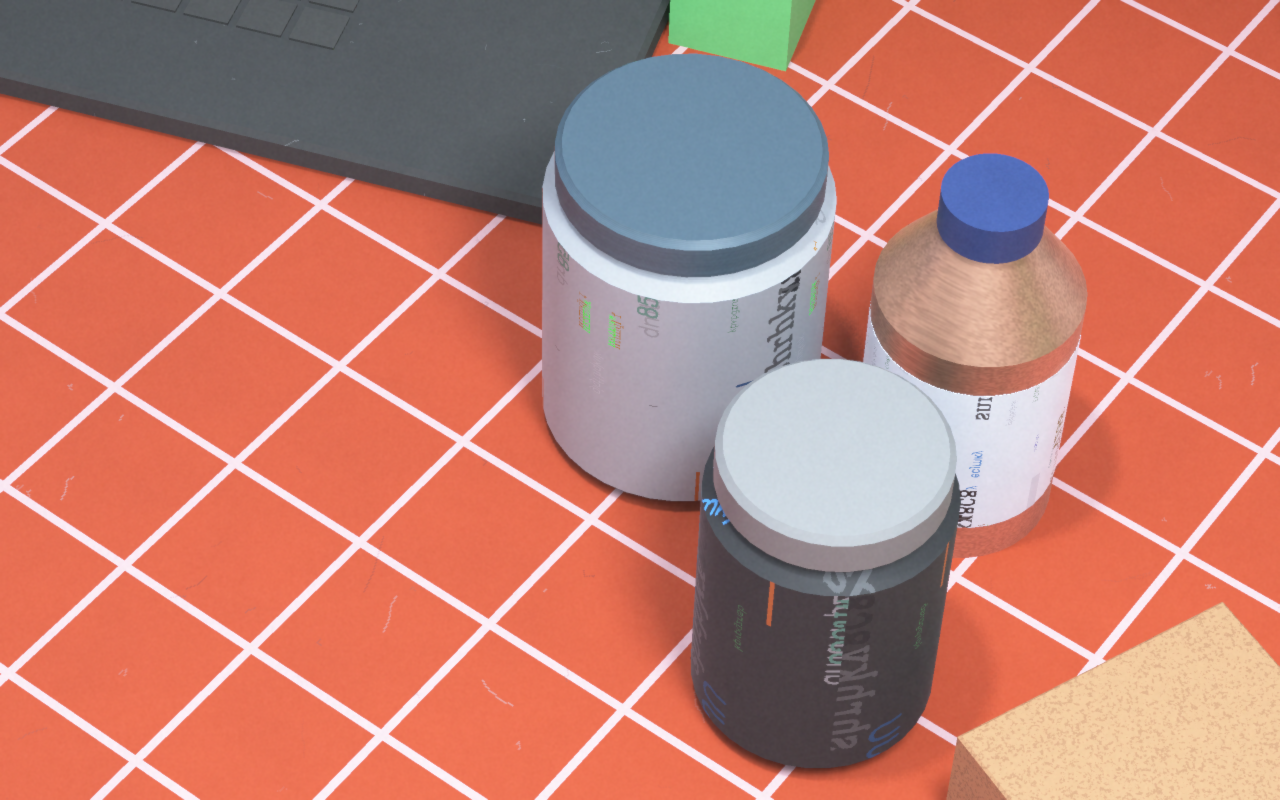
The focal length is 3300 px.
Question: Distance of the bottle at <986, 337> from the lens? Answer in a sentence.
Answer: The image puts the bottle at <986, 337> at a depth of 92.3 cm.

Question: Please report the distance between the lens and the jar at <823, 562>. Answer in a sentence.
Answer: The camera depth at the jar at <823, 562> is 86.7 cm.

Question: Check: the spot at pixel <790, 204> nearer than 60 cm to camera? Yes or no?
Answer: No.

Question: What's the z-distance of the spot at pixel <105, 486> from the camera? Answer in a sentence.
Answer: The estimated depth of the spot at pixel <105, 486> from the camera is 100.2 cm.

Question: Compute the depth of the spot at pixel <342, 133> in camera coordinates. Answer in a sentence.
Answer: From the lens, the spot at pixel <342, 133> is about 108.4 cm away.

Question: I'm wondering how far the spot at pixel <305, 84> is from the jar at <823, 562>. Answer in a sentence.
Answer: The jar at <823, 562> and the spot at pixel <305, 84> sit about 31.7 cm from each other.

